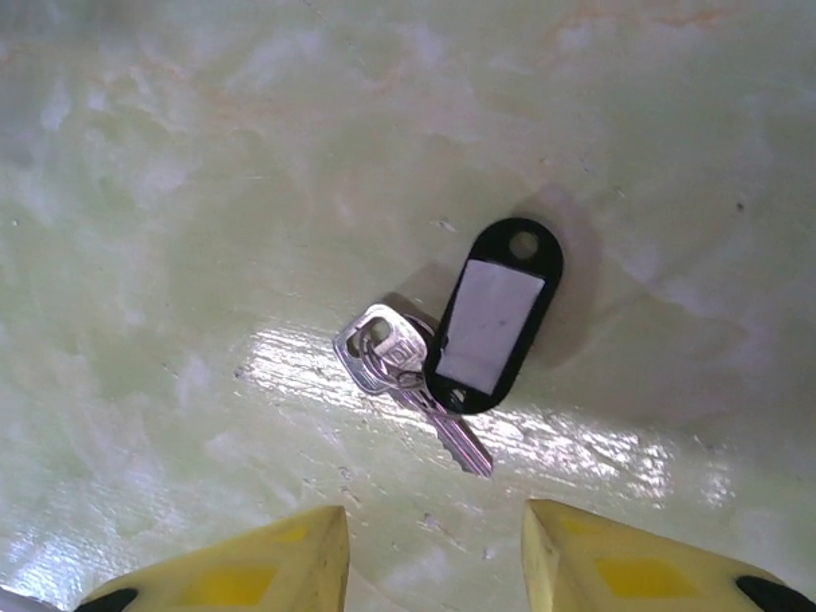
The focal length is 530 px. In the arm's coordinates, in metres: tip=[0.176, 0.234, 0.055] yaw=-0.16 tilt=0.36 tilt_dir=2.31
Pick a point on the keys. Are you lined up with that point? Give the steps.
Keys: at (401, 363)
Where the gripper would land: (483, 428)
Offset right in the picture ≈ -0.021 m
Offset up in the picture ≈ 0.017 m
Picture right, in the arm's axes = (cos(yaw), sin(yaw)) = (cos(-0.16), sin(-0.16)) = (0.987, -0.159)
Picture up, in the arm's axes = (-sin(yaw), cos(yaw)) = (0.159, 0.987)
Move = offset right * picture right + offset up * picture up = -0.021 * (0.987, -0.159) + 0.017 * (0.159, 0.987) = (-0.018, 0.020) m
Target = tip + move = (0.176, 0.234) + (-0.018, 0.020) = (0.158, 0.254) m
Length of the move = sqrt((-0.018)^2 + 0.020^2) = 0.027 m
Lined up (within 0.02 m)? 0.027 >= 0.02, so no
